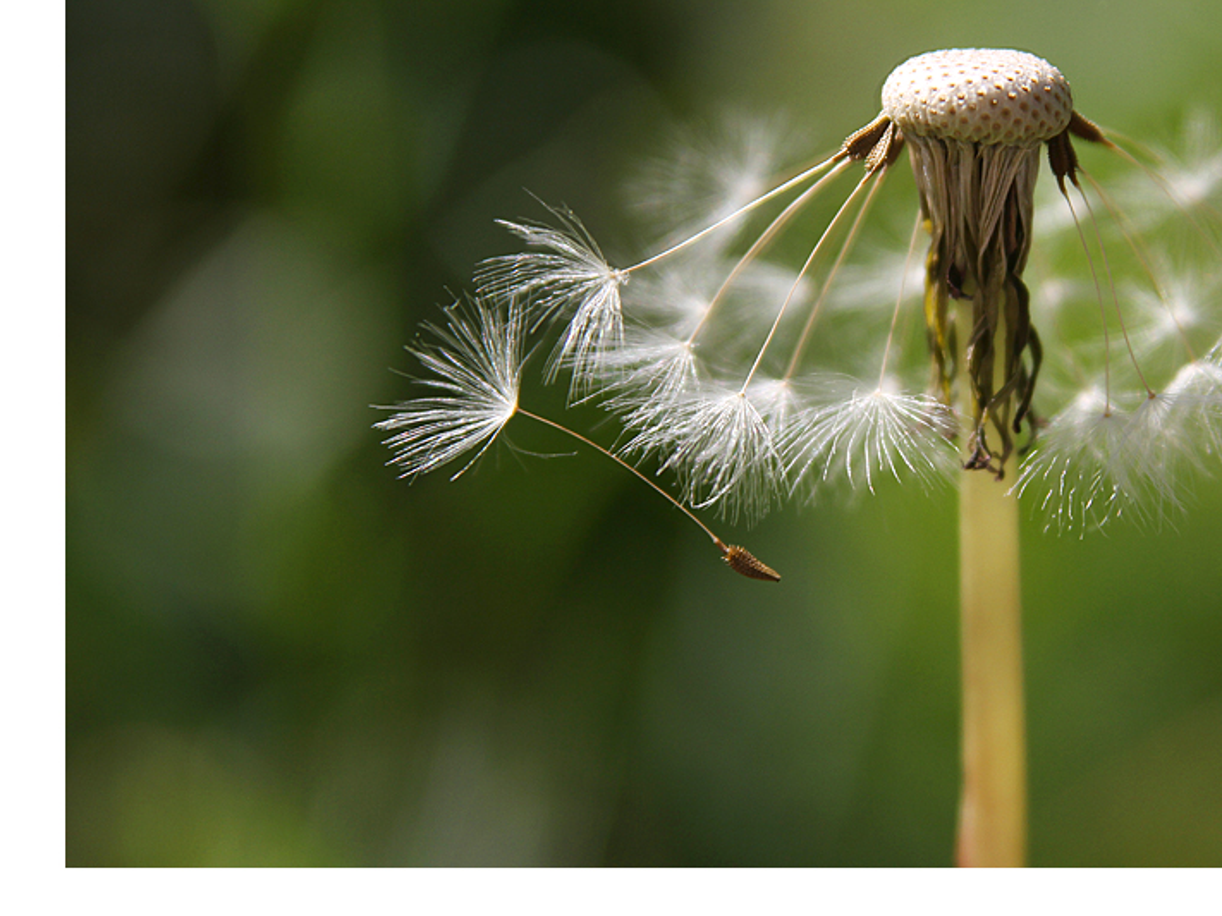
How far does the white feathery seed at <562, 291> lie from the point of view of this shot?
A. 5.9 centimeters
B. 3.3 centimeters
A. 5.9 centimeters
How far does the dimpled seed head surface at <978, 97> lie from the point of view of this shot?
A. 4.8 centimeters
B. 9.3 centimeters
A. 4.8 centimeters
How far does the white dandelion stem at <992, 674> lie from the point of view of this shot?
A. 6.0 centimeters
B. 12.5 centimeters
A. 6.0 centimeters
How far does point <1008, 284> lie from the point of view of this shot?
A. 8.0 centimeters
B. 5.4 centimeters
B. 5.4 centimeters
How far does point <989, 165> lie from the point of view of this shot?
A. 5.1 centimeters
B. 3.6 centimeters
A. 5.1 centimeters
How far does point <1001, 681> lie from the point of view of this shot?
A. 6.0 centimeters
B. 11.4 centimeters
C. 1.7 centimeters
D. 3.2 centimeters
A. 6.0 centimeters
